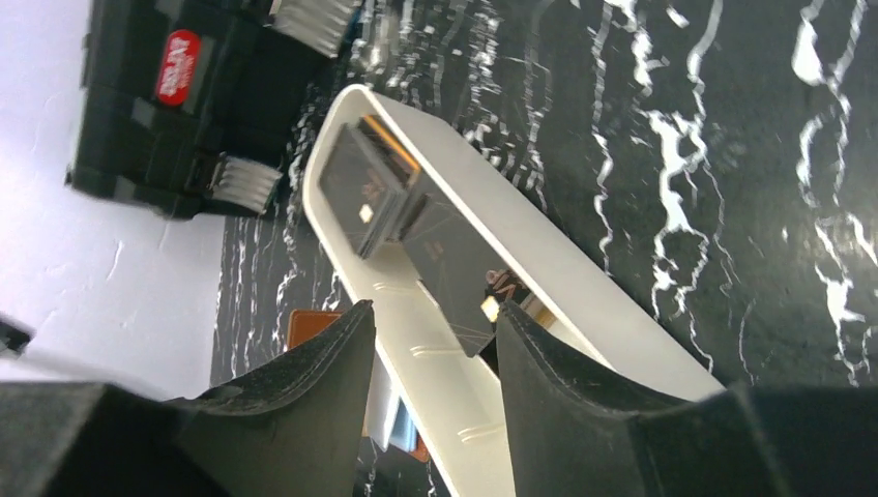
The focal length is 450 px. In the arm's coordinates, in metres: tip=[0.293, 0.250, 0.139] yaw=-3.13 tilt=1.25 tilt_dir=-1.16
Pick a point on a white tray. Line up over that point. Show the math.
White tray: at (446, 382)
Where the gripper would land: (621, 318)
Gap right in the image: about -0.077 m
Gap up in the image: about -0.033 m
Image right, in the arm's axes = (cos(yaw), sin(yaw)) = (cos(-3.13), sin(-3.13)) = (-1.000, -0.012)
Image up, in the arm's axes = (-sin(yaw), cos(yaw)) = (0.012, -1.000)
Move = gap right * image right + gap up * image up = -0.077 * (-1.000, -0.012) + (-0.033) * (0.012, -1.000) = (0.077, 0.034) m
Goal = tip + move = (0.293, 0.250) + (0.077, 0.034) = (0.370, 0.284) m
Distance to move = sqrt(0.077^2 + 0.034^2) = 0.084 m
Lined up already (within 0.02 m)? 0.084 >= 0.02, so no
